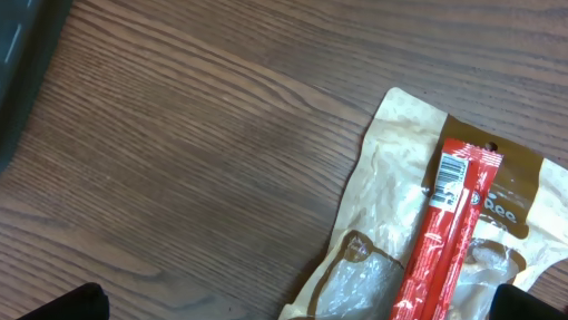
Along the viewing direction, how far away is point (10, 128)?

26.1 centimetres.

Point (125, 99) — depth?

26.8 centimetres.

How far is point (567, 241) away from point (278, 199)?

18.8 centimetres.

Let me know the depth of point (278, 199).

25.4 centimetres.

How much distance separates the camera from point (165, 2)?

27.0 centimetres.

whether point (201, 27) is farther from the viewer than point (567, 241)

Yes.

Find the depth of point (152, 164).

26.4 centimetres.

